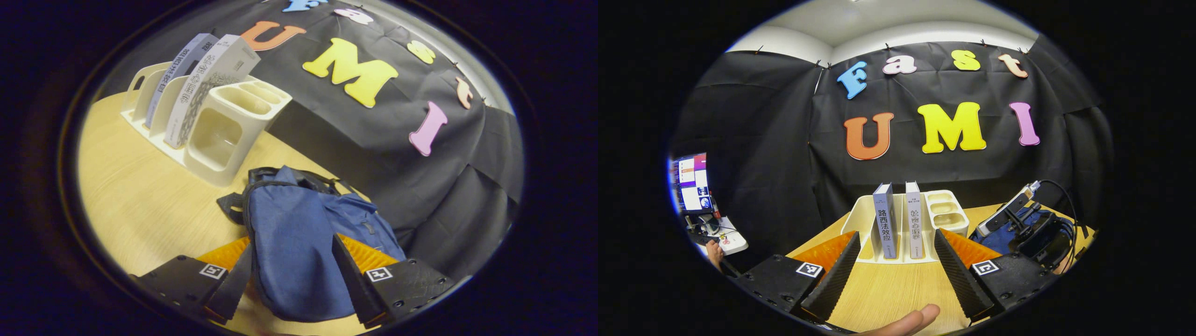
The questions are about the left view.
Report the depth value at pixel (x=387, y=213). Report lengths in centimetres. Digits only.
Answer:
71.3
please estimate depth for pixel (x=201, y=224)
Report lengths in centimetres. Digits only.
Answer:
17.3
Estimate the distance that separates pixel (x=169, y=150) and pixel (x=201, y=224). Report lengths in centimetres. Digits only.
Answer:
17.5
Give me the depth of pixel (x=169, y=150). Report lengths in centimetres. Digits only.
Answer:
21.3
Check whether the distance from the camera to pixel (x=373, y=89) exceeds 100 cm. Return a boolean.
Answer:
false
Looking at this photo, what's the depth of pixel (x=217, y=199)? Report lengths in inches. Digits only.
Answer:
8.7
